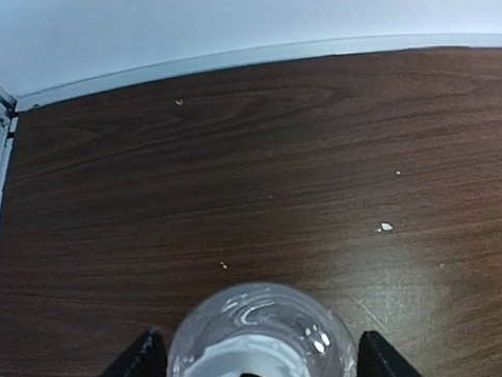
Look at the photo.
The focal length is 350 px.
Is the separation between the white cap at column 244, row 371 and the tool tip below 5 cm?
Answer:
Yes.
